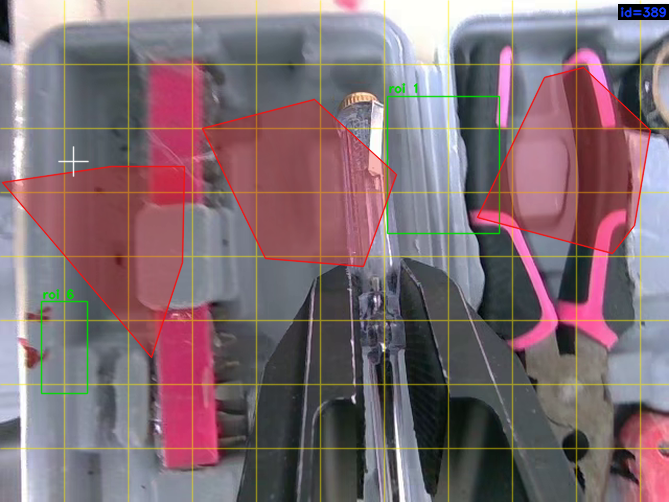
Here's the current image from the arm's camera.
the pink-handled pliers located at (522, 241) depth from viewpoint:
126mm
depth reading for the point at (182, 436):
117mm
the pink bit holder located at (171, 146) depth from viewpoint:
121mm
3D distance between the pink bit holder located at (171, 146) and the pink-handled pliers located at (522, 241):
110mm
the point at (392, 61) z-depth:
127mm
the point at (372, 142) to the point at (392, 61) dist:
41mm
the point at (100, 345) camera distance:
121mm
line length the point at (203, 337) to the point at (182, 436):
29mm
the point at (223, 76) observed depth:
129mm
